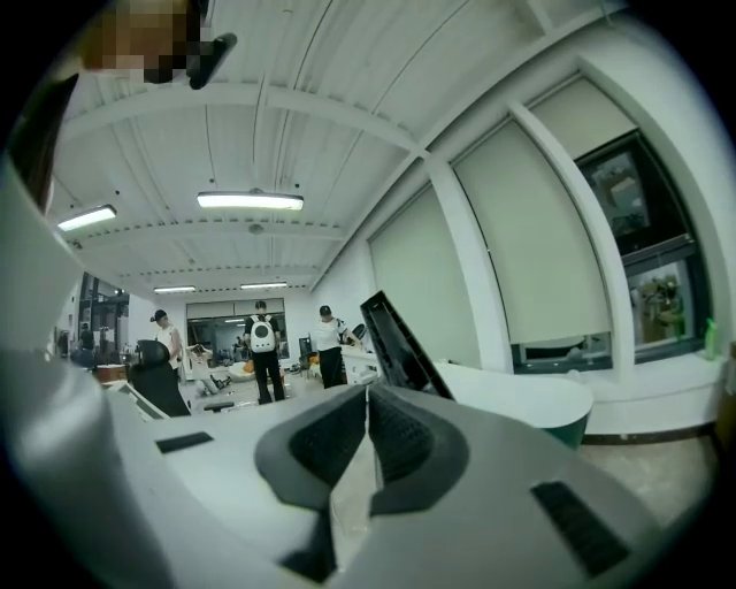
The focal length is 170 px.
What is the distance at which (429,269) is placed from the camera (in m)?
1.881

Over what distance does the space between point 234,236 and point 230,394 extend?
3.315 meters

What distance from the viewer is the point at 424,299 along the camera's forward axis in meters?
1.957

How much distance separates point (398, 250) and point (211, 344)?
572.2 cm

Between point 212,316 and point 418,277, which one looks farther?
point 212,316

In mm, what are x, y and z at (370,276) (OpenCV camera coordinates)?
(12, -336, 2809)

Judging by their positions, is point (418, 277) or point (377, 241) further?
point (377, 241)

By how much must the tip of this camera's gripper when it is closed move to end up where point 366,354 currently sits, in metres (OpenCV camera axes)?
(-0.037, 0.599, 1.799)

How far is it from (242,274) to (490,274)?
15.439 ft

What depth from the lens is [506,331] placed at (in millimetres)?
1171

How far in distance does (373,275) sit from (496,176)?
211.3cm

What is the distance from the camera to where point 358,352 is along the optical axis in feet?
6.983

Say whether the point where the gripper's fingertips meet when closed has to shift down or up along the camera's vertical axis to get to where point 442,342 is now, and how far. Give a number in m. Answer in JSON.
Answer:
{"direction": "down", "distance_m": 0.431}

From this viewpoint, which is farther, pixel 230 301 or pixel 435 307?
pixel 230 301

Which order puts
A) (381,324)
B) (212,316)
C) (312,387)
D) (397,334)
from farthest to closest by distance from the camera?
(212,316), (312,387), (381,324), (397,334)

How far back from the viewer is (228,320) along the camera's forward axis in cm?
435.3

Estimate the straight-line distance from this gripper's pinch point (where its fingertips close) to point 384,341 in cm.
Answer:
9.0

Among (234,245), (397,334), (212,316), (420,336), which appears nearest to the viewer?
(397,334)

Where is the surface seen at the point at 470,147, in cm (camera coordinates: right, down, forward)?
(97.9, -145.5, 123.4)

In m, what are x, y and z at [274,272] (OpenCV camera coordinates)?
(-2.376, -0.626, 3.963)

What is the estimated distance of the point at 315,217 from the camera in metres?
2.559

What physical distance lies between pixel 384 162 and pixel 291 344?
4.911 m

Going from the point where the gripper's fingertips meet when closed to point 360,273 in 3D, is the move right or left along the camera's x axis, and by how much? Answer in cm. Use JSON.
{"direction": "left", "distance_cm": 15.6}

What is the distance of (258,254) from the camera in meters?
3.230

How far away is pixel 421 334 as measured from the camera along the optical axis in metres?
2.019

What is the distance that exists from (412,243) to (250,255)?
128.30 inches

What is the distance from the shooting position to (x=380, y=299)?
0.253m
